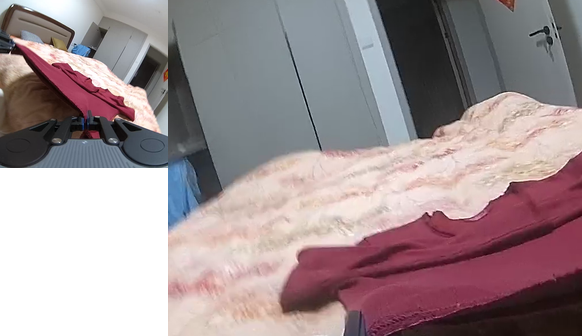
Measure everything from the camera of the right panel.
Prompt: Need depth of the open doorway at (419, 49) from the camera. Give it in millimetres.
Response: 4599 mm.

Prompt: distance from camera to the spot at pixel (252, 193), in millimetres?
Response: 1608 mm.

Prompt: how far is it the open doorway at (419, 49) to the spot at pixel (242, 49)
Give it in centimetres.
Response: 220 cm.

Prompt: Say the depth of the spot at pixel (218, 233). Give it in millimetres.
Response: 1099 mm.

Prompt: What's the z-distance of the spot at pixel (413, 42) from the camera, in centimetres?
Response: 459 cm.

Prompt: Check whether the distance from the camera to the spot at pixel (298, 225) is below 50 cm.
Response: No.

